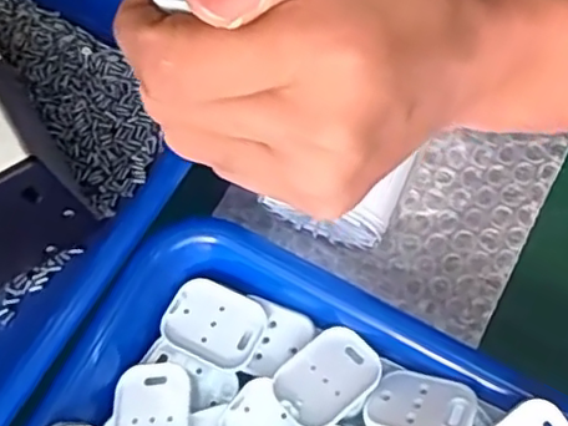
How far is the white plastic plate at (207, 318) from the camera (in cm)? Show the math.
Edge pixels: (171, 300), (257, 343)
Real size ~ 3.8 cm
Size in pixels = sqrt((257 - 171)**2 + (343 - 300)**2) = 96 px
Focal length ~ 750 px
Depth = focal length * real size / size in pixels = 750 * 3.8 / 96 = 29.7 cm
